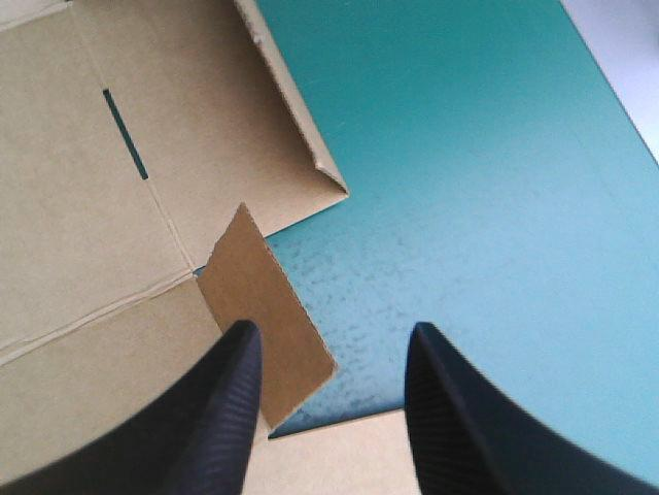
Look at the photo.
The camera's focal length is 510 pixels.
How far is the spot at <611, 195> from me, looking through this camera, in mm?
Close to 387 mm.
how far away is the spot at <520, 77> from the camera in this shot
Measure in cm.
Its depth is about 39.4 cm.
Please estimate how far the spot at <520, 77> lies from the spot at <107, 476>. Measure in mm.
They're about 401 mm apart.
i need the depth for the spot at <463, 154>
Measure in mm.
Approximately 365 mm.
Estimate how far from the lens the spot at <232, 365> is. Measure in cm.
The depth is 9.5 cm.
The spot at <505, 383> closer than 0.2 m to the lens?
No
